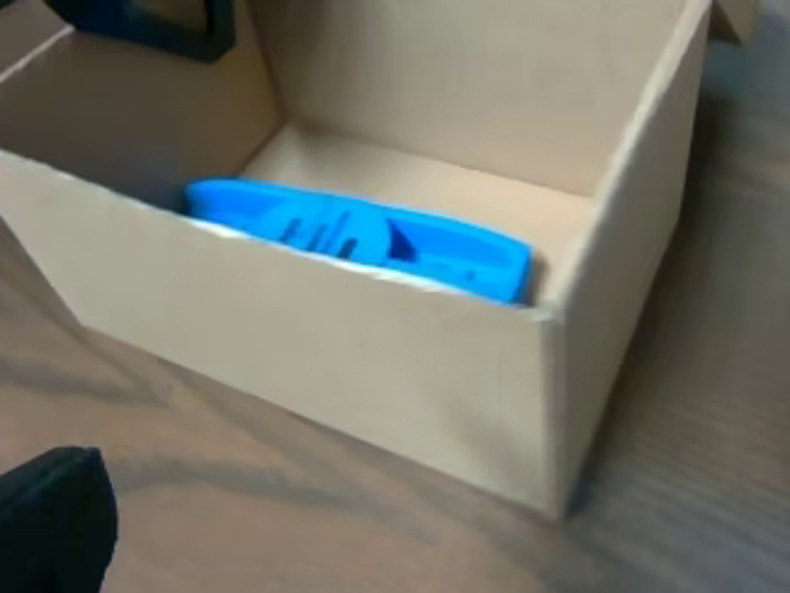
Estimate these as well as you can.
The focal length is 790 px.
Question: Along the approach vector, what's the offset from the TCP to the box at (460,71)?
Answer: Approximately 22.2 cm

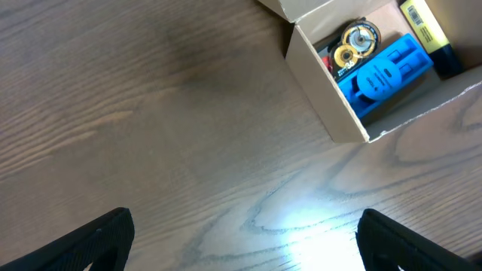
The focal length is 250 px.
Question: Along the approach vector, what's the offset from the TCP to the box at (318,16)?
Answer: Approximately 20.8 cm

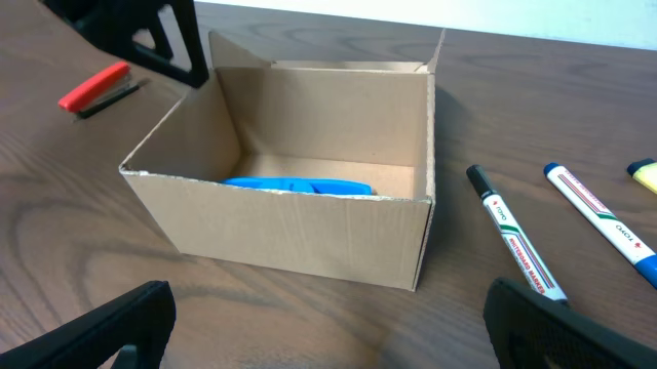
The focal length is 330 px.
Question: Along the approach vector, what's the offset from the TCP to the box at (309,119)?
Answer: Approximately 23.1 cm

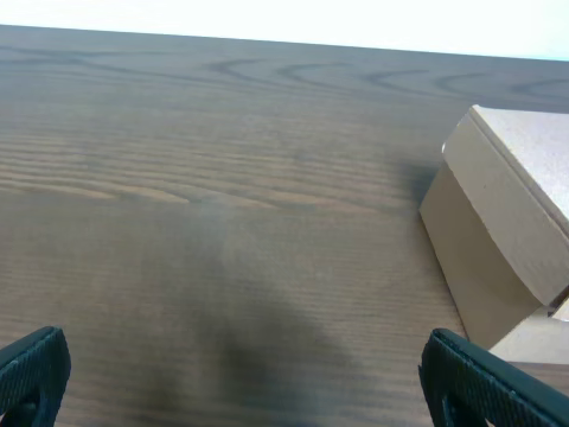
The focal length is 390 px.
Question: Along the approach vector, what's the offset from the TCP to the box at (519,209)?
Answer: Approximately 11.1 cm

